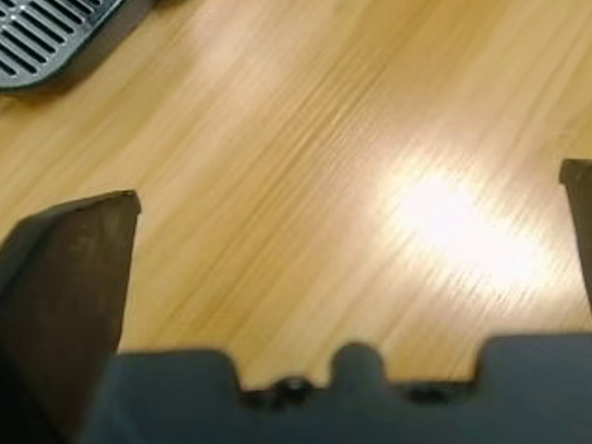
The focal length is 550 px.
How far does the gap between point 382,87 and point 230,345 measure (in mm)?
151

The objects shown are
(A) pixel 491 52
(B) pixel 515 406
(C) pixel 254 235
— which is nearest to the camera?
(B) pixel 515 406

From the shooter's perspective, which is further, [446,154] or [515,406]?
[446,154]

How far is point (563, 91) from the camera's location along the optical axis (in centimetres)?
29.2

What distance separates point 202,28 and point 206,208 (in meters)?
0.092

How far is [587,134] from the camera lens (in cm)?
28.8

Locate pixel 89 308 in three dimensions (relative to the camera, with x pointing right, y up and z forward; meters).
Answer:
(-0.037, -0.016, 0.103)

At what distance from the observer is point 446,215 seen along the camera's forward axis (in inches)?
10.88

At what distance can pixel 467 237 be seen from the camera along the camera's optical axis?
275 mm

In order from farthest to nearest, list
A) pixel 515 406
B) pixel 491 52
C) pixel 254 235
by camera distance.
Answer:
pixel 491 52
pixel 254 235
pixel 515 406

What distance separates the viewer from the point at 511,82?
0.291m

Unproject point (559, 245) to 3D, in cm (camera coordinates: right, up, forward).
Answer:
(13.8, -1.2, 27.7)

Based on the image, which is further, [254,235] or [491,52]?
[491,52]

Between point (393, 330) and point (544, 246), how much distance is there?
0.092 m

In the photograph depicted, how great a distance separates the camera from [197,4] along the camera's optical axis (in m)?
0.287

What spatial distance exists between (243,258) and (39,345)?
181 millimetres

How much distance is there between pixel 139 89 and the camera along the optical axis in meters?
0.277

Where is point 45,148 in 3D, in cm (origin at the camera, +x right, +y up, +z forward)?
(-11.7, 3.4, 27.0)

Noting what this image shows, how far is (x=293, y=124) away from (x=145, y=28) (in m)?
0.087

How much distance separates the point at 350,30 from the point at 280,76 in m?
0.046

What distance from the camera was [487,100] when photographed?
11.34 inches

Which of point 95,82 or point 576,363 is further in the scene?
point 95,82

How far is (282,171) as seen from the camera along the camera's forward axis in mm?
275
